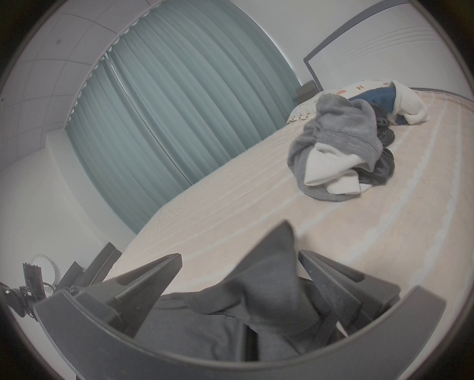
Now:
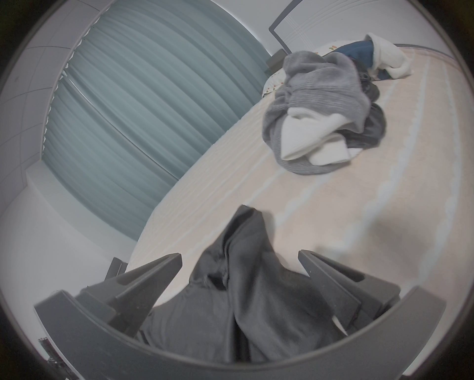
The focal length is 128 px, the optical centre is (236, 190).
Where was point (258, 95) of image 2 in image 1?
[283, 119]
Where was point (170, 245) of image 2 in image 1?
[178, 243]
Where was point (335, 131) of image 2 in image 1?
[352, 168]
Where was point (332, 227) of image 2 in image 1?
[339, 245]
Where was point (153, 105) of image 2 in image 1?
[184, 110]
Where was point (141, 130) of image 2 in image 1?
[167, 130]
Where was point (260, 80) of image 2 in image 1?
[286, 105]
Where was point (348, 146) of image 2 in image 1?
[360, 181]
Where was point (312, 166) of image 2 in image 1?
[328, 194]
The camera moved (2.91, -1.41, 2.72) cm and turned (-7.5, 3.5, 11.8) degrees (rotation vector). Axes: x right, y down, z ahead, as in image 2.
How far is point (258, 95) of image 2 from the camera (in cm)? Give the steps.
Same point in image 1: (283, 119)
Lens distortion: too large to triangulate
Depth ≈ 114.1 cm
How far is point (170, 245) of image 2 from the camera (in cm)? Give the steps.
Same point in image 1: (178, 243)
Lens distortion: too large to triangulate
Depth ≈ 35.2 cm
